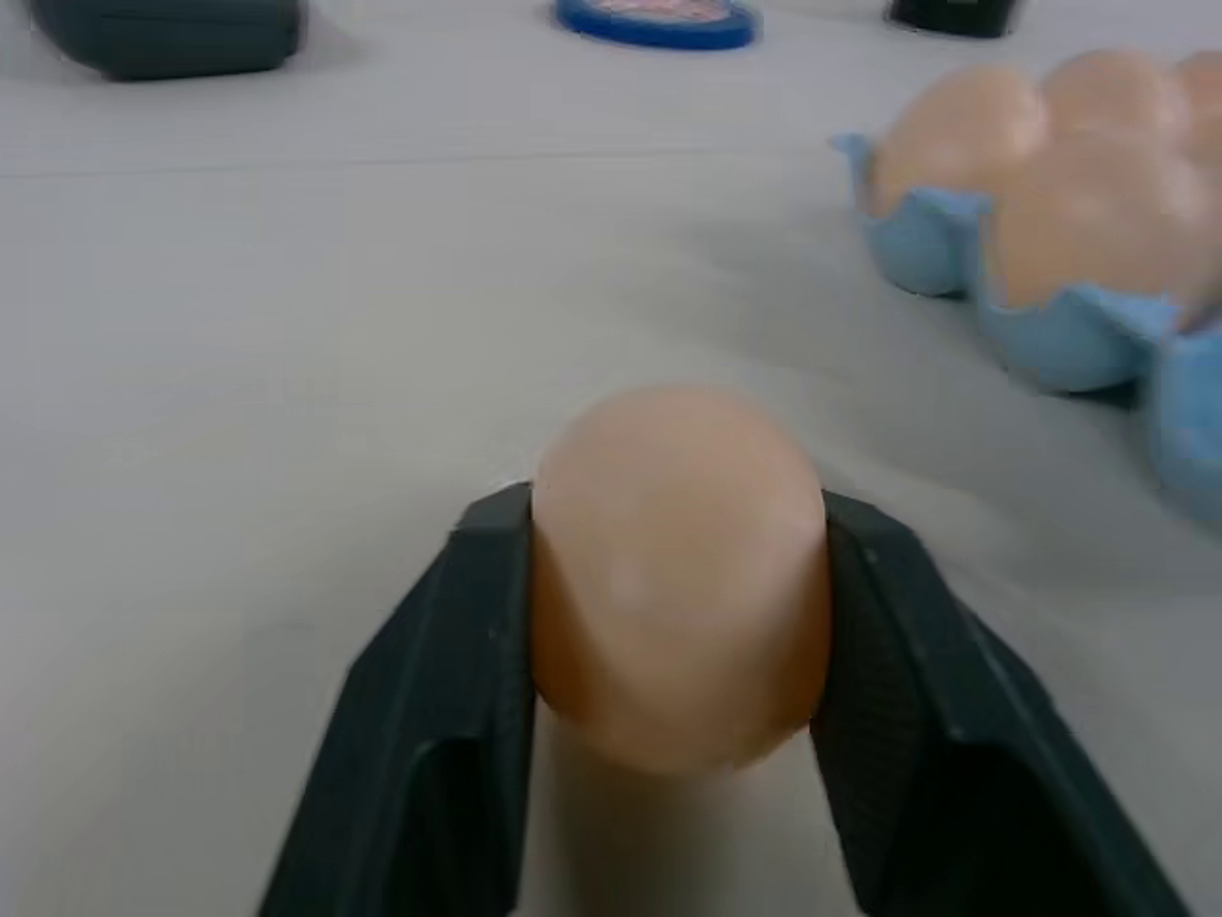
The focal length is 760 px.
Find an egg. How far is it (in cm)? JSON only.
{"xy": [678, 575], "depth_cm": 7.6}
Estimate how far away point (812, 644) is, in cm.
7.9
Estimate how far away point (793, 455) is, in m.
0.089
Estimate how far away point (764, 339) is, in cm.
17.8
